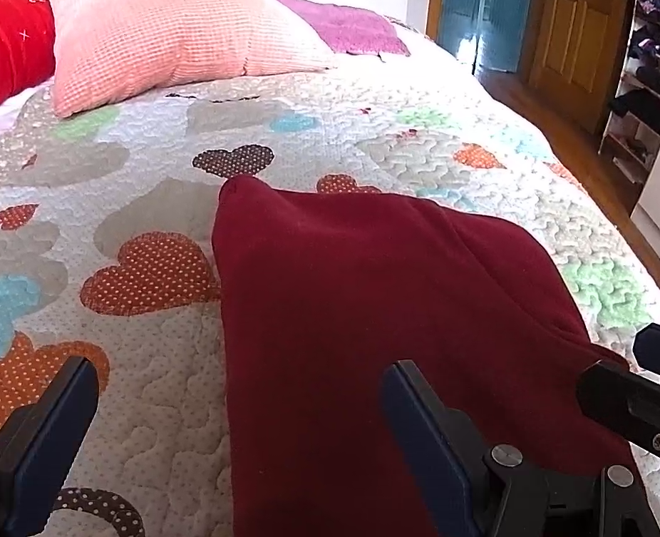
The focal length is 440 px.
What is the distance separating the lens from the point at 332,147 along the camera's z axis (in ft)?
1.443

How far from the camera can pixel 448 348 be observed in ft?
0.582

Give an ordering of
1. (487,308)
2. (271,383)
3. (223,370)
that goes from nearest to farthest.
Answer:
(271,383), (487,308), (223,370)

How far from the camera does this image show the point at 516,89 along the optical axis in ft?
8.747

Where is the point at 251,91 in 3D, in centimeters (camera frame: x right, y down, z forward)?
(-9.7, -23.6, 54.8)

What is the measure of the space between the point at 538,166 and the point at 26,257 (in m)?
0.529

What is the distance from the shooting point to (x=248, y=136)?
0.443m

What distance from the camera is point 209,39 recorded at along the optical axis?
506 mm

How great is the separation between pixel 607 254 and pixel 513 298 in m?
0.228

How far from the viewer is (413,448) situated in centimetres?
9.9

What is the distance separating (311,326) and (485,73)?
10.584 ft

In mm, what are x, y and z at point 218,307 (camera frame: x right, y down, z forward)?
(-69, 24, 265)

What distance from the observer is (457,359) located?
17.4cm

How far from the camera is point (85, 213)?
323 millimetres

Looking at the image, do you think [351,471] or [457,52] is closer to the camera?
[351,471]

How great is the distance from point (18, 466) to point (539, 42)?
3.373 metres

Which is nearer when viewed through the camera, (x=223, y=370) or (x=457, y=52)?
(x=223, y=370)

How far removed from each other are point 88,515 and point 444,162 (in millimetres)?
427

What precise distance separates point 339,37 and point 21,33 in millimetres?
563

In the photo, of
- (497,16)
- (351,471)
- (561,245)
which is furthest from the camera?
(497,16)

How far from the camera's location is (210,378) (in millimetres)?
225

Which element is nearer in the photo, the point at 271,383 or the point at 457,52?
the point at 271,383

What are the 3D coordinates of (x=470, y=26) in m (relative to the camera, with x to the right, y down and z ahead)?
(1.108, -1.720, 2.757)
